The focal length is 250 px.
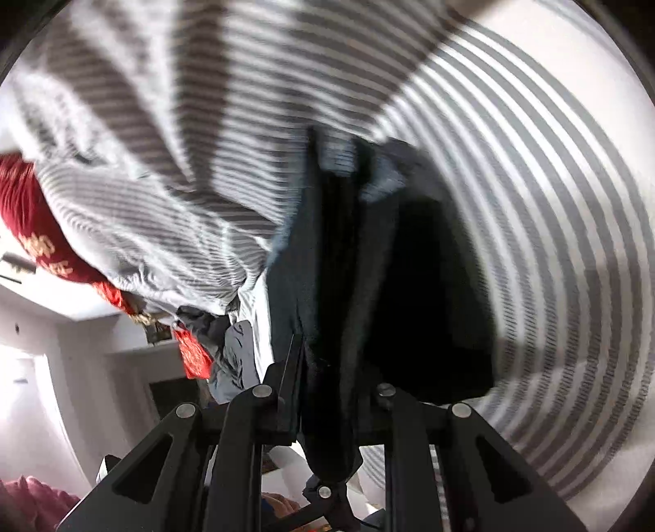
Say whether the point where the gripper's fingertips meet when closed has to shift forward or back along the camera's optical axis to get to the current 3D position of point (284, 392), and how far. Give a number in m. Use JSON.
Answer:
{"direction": "back", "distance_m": 0.054}

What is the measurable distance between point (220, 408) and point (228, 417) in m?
0.010

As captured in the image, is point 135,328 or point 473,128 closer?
point 473,128

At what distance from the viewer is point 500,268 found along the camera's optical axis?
0.358 feet

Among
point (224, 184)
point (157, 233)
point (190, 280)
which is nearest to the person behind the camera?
point (224, 184)

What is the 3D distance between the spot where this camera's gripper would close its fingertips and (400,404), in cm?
6.6

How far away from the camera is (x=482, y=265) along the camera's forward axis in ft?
0.386

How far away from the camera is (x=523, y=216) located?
9.4 cm

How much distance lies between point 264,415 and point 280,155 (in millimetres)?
189

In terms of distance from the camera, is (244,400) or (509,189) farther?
(509,189)

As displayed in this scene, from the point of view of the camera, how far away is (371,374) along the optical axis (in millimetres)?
82

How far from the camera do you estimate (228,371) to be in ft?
2.919

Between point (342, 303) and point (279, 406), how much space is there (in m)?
0.044

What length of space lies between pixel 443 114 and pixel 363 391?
158mm

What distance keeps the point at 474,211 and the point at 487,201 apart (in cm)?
1.1

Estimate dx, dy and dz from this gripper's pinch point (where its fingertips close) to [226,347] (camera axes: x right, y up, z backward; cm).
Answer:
(-36.3, -23.1, -75.6)

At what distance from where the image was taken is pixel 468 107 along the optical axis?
0.105 m

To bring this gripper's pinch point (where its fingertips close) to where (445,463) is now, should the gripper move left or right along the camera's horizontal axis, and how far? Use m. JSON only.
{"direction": "right", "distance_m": 0.035}

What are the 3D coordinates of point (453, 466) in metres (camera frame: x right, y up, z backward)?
(0.036, -0.052, -0.047)

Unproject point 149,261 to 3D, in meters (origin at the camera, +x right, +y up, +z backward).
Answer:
(-0.439, 0.038, -0.536)

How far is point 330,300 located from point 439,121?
0.131 meters

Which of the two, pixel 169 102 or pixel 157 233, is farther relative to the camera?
pixel 157 233

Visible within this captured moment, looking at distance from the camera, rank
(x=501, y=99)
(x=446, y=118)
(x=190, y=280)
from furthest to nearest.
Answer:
(x=190, y=280)
(x=446, y=118)
(x=501, y=99)

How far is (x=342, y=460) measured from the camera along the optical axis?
0.080 meters

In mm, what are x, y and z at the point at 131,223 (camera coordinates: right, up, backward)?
(-328, 92, -338)

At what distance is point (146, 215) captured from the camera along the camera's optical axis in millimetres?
332

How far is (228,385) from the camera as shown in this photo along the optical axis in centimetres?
93.4
